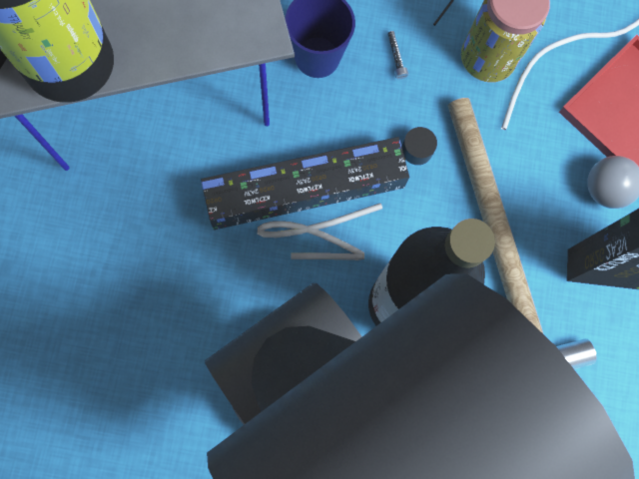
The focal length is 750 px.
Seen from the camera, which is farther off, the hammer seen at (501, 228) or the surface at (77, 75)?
the hammer seen at (501, 228)
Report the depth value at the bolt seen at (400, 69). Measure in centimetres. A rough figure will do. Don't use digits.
eighty-three centimetres
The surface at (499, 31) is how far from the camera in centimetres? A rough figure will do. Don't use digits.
seventy-four centimetres
